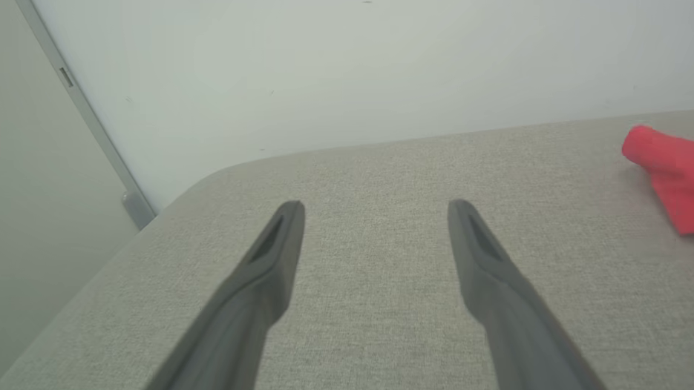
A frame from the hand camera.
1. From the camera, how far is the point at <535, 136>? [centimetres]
Roughly 40.1 centimeters from the viewpoint.
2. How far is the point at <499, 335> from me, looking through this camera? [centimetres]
Roughly 7.0 centimeters.
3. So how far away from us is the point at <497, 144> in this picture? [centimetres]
Depth: 40.6 centimeters.
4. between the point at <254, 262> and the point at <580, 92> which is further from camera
The point at <580, 92> is further.
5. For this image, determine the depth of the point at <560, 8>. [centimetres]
Looks like 50.7 centimeters.
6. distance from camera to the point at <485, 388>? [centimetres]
Approximately 18.4 centimeters.
